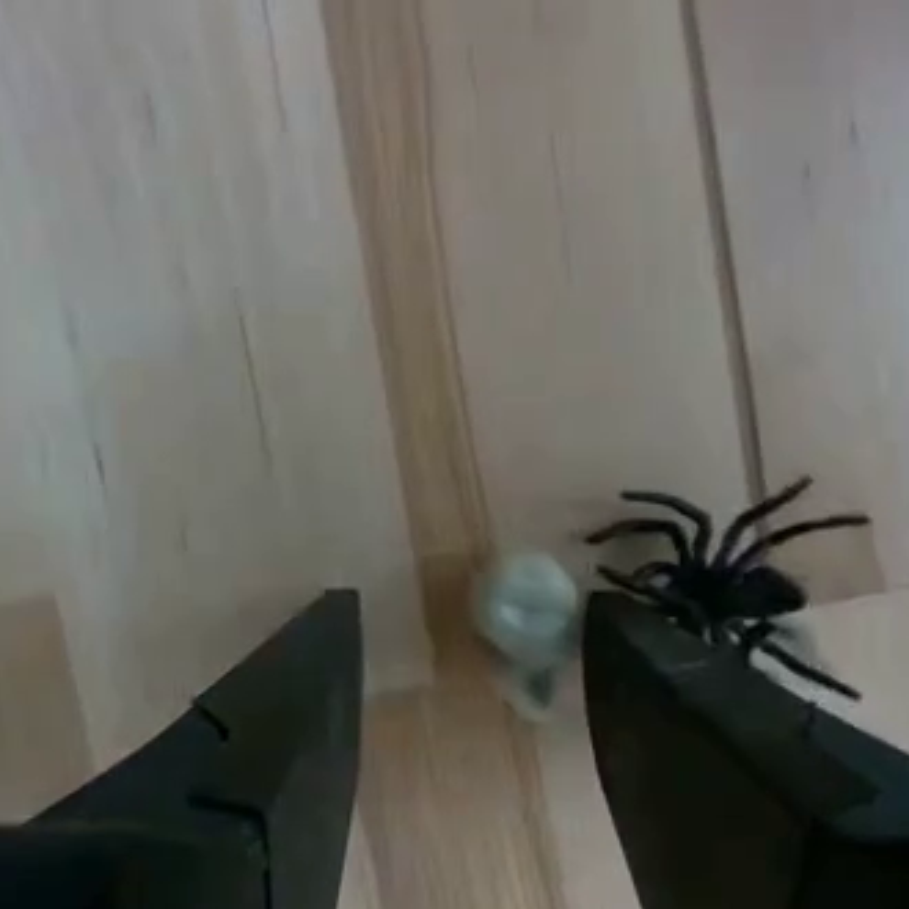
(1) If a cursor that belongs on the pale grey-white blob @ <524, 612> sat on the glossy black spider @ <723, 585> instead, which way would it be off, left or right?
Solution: right
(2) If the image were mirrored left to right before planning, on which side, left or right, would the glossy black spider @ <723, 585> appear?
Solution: left
